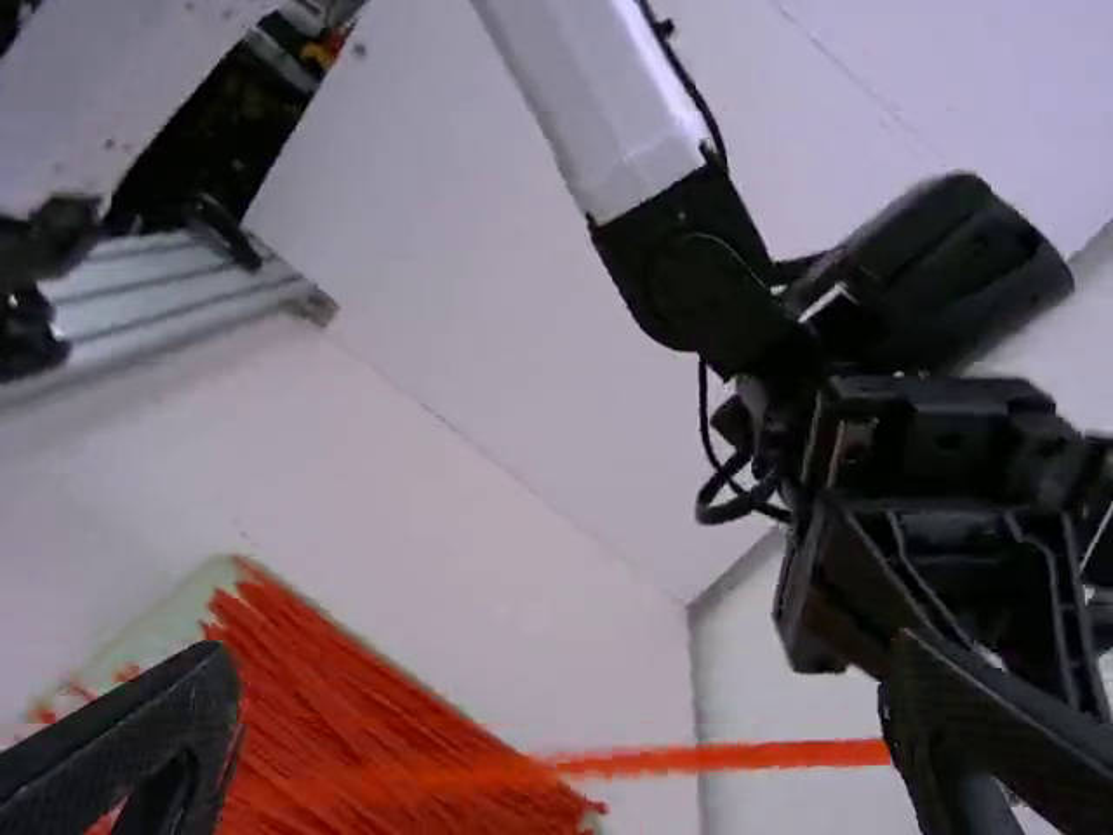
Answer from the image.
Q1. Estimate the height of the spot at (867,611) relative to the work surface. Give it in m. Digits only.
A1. 0.347

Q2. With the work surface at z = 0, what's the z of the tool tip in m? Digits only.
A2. 0.338

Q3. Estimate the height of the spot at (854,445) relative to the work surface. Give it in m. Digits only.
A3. 0.376

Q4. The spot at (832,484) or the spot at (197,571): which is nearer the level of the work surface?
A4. spot at (197,571)

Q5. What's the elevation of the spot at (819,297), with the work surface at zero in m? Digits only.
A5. 0.402

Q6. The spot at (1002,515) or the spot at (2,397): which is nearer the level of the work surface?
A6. spot at (2,397)

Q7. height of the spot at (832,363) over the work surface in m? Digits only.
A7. 0.387

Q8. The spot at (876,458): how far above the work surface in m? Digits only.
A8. 0.377

